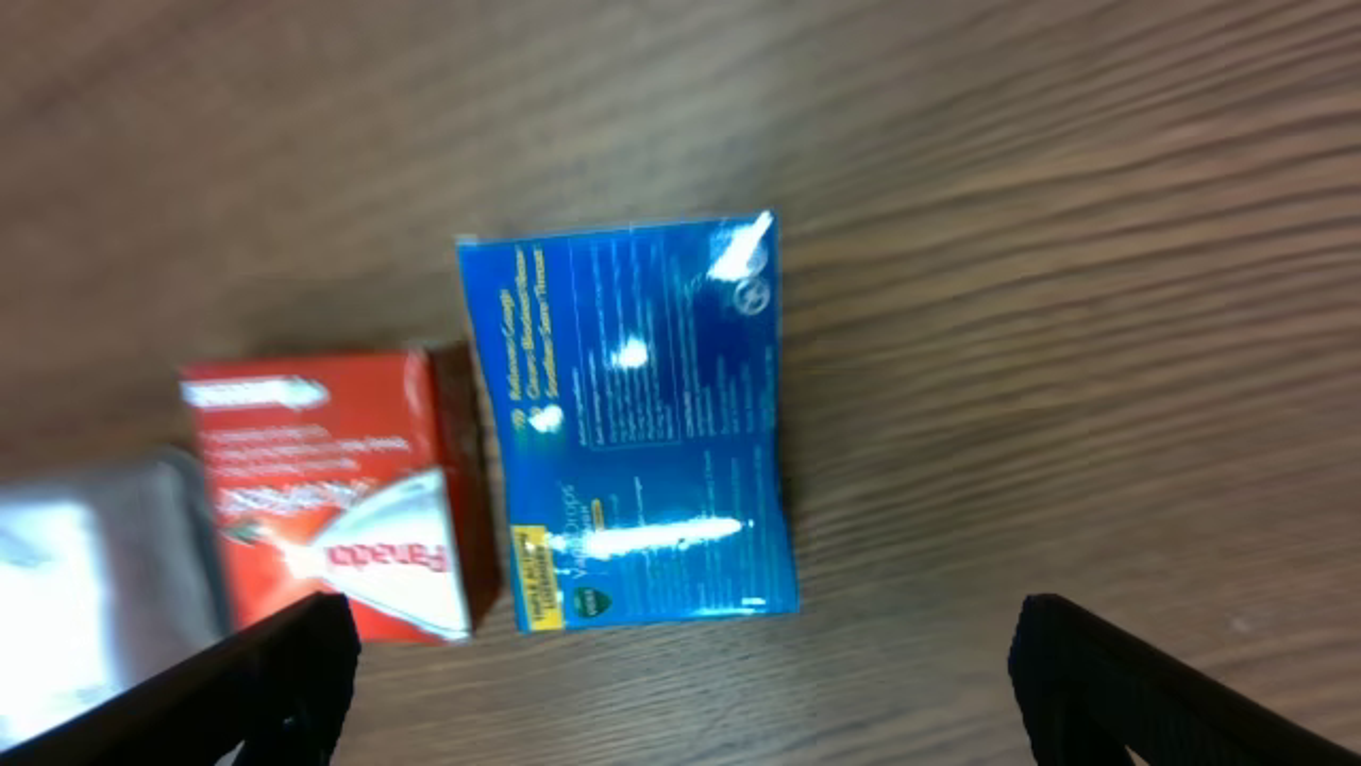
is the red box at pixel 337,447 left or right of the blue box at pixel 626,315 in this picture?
left
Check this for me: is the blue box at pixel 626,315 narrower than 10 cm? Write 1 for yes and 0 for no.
1
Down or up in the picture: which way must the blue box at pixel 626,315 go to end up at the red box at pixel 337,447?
down
